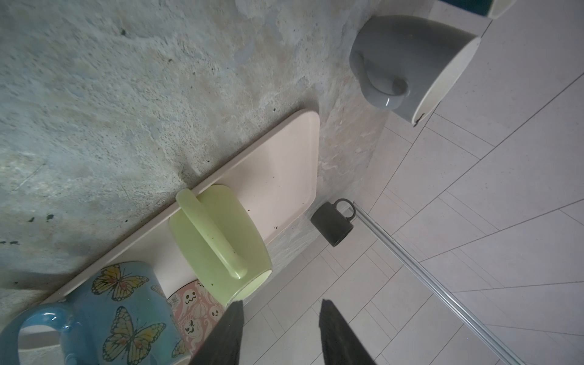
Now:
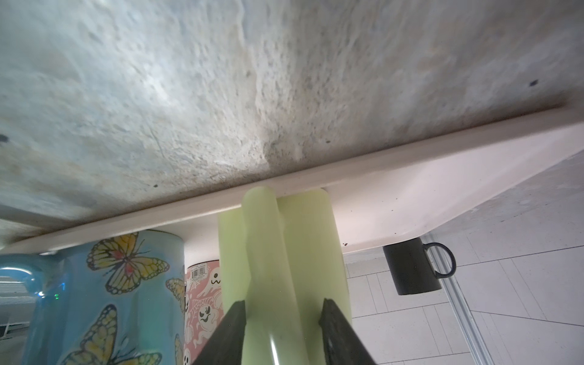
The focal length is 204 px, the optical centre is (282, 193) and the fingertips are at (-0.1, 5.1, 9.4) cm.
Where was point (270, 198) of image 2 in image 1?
[190, 194]
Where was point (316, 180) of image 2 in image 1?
[211, 180]
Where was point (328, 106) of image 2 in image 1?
[198, 147]
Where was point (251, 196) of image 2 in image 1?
[180, 198]
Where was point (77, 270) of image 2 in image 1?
[87, 300]
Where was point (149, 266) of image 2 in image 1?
[135, 280]
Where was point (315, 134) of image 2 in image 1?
[200, 160]
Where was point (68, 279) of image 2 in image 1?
[83, 309]
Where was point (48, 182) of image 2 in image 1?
[65, 240]
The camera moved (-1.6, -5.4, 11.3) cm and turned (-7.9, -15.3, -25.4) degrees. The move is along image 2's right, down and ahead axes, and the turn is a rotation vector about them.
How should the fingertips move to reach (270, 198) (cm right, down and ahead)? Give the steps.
In image 1: (190, 194)
Lens distortion: small
Corrected for the turn = (190, 194) rotated by (7.9, 15.3, 25.4) degrees = (261, 141)
Shift in y = 141 - 198 = -57 px
Pixels from centre = 141 - 193 = -52 px
Depth = (focal length × move down - pixels from centre × move ahead) / shift = (204 × (-5.4) - (-52) × 11.3) / (-57) = (-1101.6 - (-587.6)) / (-57) = -514 / (-57) = 9.0 cm
Right of the camera = (x - centre x) × depth / focal length = (270 - 282) × 9.0 / 204 = -0.5 cm
Down from the camera = (y - centre y) × depth / focal length = (198 - 193) × 9.0 / 204 = 0.2 cm
Offset = (right, down, depth) - fingertips = (-0.5, 0.2, 9.0) - (-0.1, 5.1, 9.4) = (-0.4, -4.9, -0.4) cm
Is that point where the fingertips would close? no
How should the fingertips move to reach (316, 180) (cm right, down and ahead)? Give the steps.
In image 1: (211, 180)
Lens distortion: small
Corrected for the turn = (211, 180) rotated by (7.9, 15.3, 25.4) degrees = (284, 136)
Shift in y = 136 - 180 = -44 px
Pixels from centre = 136 - 193 = -57 px
Depth = (focal length × move down - pixels from centre × move ahead) / shift = (204 × (-5.4) - (-57) × 11.3) / (-44) = (-1101.6 - (-644.1)) / (-44) = -457.5 / (-44) = 10.4 cm
Right of the camera = (x - centre x) × depth / focal length = (316 - 282) × 10.4 / 204 = 1.7 cm
Down from the camera = (y - centre y) × depth / focal length = (180 - 193) × 10.4 / 204 = -0.7 cm
Offset = (right, down, depth) - fingertips = (1.7, -0.7, 10.4) - (-0.1, 5.1, 9.4) = (1.8, -5.8, 1.0) cm
Is that point where the fingertips would close? no
